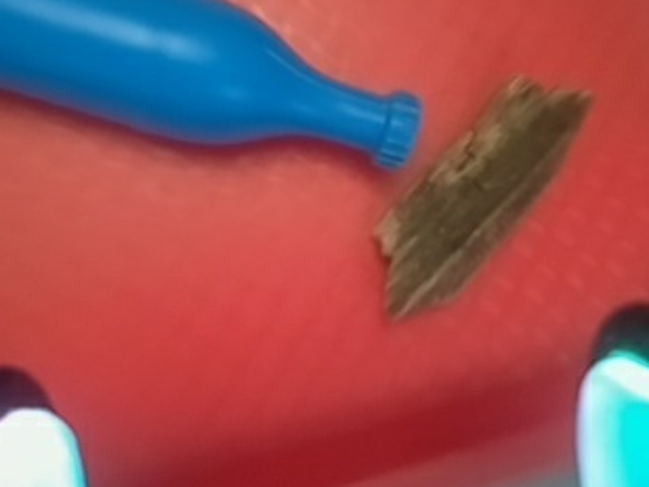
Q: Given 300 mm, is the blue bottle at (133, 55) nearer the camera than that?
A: yes
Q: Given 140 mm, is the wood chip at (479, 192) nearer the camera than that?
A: no
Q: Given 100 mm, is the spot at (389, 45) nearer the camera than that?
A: no
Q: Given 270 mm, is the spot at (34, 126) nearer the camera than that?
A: yes
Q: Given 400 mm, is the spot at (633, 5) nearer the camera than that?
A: yes
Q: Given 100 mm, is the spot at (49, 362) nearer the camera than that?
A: no
